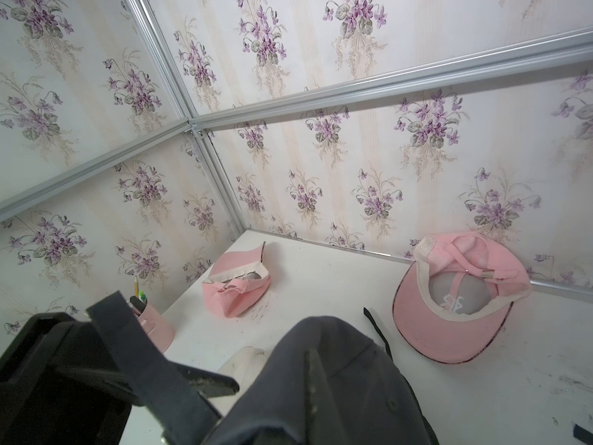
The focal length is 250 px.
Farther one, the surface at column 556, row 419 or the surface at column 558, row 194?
surface at column 558, row 194
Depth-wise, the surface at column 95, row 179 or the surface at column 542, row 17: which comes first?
surface at column 542, row 17
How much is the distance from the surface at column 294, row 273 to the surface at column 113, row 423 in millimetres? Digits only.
557
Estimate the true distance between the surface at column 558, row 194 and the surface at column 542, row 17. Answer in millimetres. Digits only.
261
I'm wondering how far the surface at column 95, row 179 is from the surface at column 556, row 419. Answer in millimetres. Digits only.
960
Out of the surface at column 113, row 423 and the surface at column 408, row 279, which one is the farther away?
surface at column 408, row 279
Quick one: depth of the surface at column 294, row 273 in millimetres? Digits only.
687
